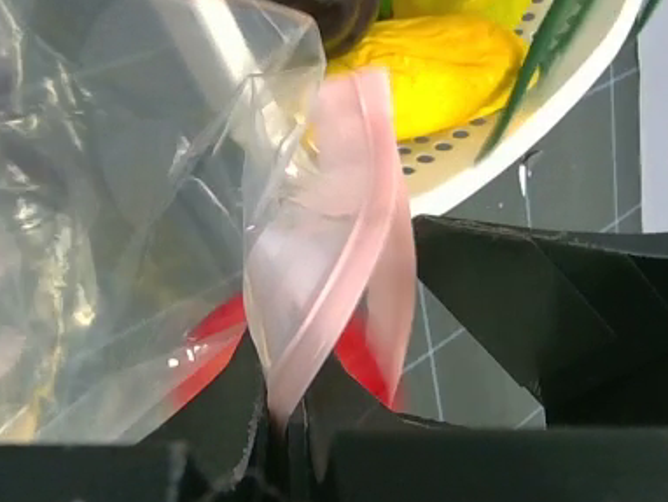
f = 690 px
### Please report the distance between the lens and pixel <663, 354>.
19 cm.

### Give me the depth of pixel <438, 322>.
42 cm.

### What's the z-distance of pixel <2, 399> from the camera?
24 cm.

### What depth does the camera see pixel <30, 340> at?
25 cm.

